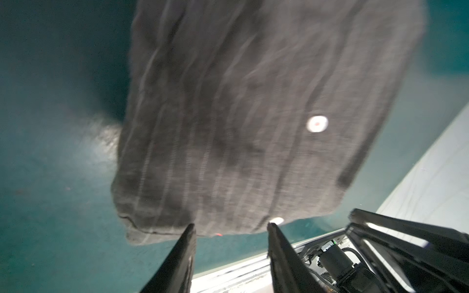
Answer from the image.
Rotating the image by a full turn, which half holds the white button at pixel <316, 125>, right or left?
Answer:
right
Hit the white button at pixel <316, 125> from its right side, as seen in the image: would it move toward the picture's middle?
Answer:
yes
